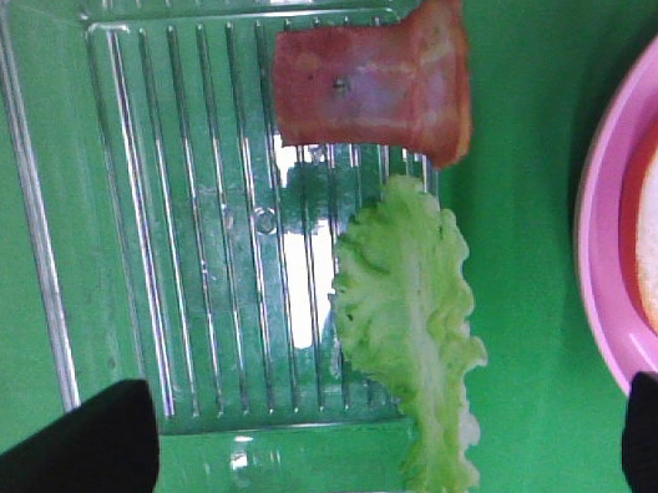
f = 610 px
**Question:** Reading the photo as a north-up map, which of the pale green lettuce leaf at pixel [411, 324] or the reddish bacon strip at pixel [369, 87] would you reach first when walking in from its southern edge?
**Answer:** the pale green lettuce leaf

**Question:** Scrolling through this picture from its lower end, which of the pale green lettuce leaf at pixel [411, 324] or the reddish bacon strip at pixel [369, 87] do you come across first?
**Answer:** the pale green lettuce leaf

